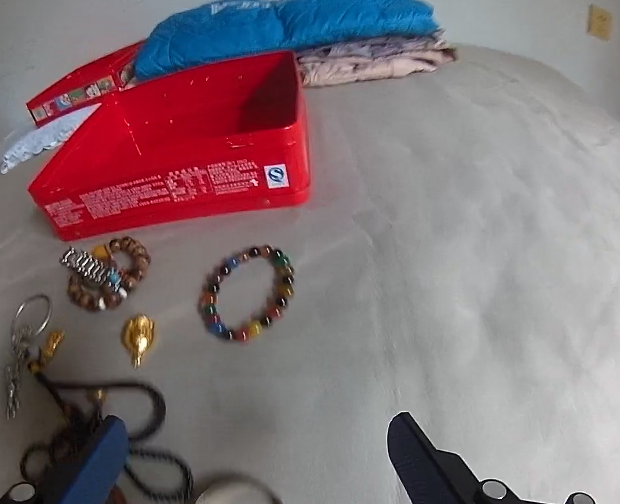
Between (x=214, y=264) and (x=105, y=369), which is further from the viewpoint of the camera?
(x=214, y=264)

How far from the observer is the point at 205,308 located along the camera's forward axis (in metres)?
0.21

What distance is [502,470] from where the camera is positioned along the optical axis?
134mm

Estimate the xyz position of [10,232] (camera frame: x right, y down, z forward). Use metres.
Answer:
(-0.365, -0.045, 0.328)

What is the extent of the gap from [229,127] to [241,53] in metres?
0.16

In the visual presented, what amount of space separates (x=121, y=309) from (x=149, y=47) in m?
0.48

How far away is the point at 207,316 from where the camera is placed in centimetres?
20.9

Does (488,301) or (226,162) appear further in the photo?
(226,162)

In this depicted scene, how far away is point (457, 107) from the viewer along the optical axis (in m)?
0.40

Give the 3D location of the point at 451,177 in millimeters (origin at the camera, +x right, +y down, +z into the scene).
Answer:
(124, -69, 293)

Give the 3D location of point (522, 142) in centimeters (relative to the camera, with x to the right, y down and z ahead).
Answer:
(24.3, -13.4, 34.1)

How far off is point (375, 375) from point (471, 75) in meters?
0.54

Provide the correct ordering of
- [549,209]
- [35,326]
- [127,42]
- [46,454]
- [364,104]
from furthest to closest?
1. [127,42]
2. [364,104]
3. [549,209]
4. [35,326]
5. [46,454]

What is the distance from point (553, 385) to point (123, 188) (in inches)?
12.96

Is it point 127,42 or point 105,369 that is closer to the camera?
point 105,369

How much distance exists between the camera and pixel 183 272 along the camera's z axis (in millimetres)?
240

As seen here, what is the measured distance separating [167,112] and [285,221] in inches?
11.53

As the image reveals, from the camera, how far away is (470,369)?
0.17 meters

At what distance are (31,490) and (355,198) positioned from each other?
268mm

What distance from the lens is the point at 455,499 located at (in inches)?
2.46

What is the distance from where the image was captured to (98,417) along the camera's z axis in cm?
16.3

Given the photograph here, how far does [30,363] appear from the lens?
0.19 metres

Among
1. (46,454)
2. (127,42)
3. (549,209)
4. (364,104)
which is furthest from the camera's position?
(127,42)
